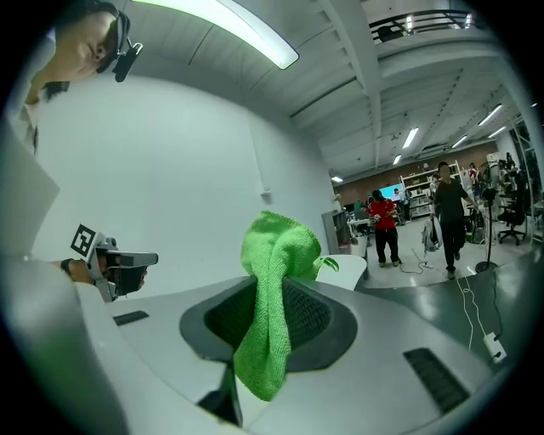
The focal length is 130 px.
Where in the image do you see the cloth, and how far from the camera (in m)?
[274, 298], 0.099 m

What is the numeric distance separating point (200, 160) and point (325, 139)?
274.7 cm

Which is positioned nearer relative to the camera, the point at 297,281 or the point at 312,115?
the point at 297,281

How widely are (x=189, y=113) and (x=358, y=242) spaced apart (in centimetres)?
254.0

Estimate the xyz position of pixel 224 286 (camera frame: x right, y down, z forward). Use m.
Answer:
(-0.034, 0.051, 0.082)

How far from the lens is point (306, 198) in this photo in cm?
143.8

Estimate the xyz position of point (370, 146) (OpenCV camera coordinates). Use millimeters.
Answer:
(2740, -1955, 2827)

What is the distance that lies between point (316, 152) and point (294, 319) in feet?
8.353

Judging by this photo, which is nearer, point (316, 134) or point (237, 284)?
point (237, 284)

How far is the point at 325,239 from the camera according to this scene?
1.644 m

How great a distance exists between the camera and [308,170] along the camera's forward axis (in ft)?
5.512

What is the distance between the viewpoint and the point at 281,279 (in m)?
0.103

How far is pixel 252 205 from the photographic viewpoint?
0.853 metres

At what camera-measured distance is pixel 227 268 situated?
25.13 inches

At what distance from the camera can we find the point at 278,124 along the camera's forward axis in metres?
1.363

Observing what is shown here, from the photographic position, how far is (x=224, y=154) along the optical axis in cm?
76.2

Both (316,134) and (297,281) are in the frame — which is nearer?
(297,281)

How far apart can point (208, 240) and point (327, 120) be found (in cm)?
258.4
